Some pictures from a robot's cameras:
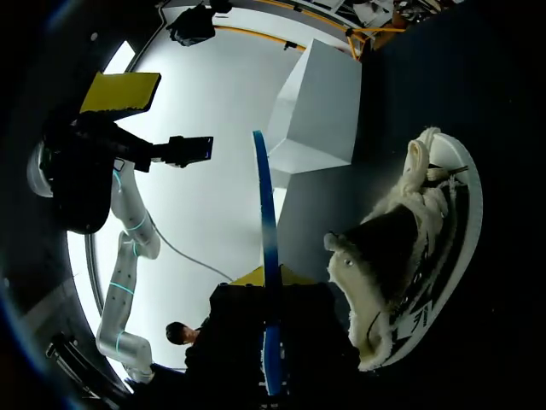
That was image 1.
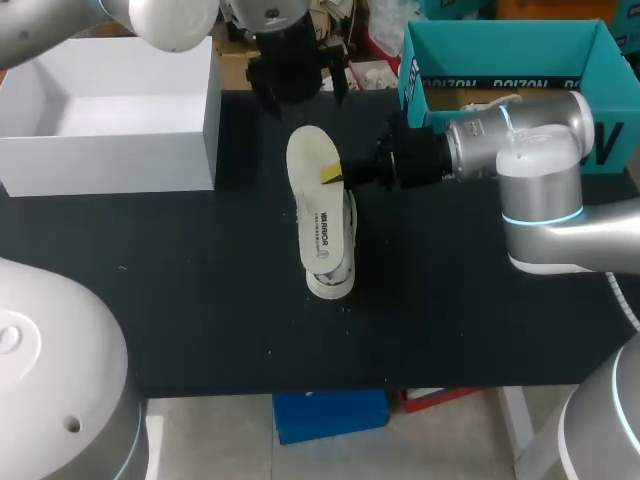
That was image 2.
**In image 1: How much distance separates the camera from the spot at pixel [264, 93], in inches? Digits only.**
52.8

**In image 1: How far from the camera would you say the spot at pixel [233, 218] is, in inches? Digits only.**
57.6

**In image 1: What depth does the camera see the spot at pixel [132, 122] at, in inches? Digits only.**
46.8

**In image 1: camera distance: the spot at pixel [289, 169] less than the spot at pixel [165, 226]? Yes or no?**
Yes.

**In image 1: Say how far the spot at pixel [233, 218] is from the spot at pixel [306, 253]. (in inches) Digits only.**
44.2

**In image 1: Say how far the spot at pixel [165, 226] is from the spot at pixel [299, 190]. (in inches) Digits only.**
51.6

